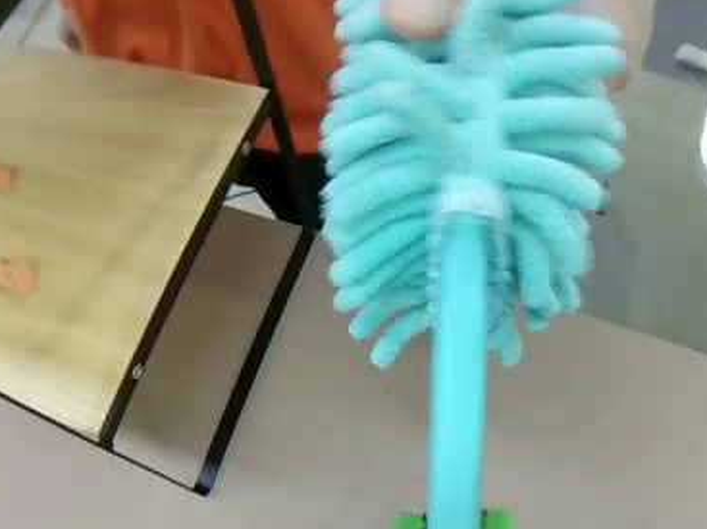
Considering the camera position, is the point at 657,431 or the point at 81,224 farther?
the point at 657,431

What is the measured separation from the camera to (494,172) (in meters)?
0.14

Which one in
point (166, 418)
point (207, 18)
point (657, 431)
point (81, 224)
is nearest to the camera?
point (81, 224)

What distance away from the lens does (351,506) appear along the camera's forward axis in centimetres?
42.3

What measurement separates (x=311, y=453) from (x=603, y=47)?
1.162 ft

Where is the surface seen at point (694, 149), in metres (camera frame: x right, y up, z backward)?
(0.816, 0.299, -1.533)

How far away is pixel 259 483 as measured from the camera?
0.43m

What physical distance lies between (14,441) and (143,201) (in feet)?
0.81

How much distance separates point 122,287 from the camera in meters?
0.32

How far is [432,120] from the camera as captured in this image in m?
0.14

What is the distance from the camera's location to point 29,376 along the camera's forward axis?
0.31 m

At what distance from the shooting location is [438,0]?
146 millimetres

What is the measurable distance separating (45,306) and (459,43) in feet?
0.84

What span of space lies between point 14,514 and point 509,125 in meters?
0.46

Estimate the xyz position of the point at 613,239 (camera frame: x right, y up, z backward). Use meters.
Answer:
(0.565, 0.063, -1.447)

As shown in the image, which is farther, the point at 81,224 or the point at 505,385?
the point at 505,385

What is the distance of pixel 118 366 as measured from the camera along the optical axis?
30.5 cm

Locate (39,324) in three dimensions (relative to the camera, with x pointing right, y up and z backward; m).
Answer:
(-0.155, -0.026, -0.319)

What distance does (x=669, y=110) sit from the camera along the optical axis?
1586 millimetres

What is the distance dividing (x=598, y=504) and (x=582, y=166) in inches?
13.04

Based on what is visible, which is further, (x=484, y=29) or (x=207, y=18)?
(x=207, y=18)

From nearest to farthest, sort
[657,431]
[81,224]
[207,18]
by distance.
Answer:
1. [81,224]
2. [657,431]
3. [207,18]

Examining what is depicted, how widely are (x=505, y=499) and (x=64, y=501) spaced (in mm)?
304
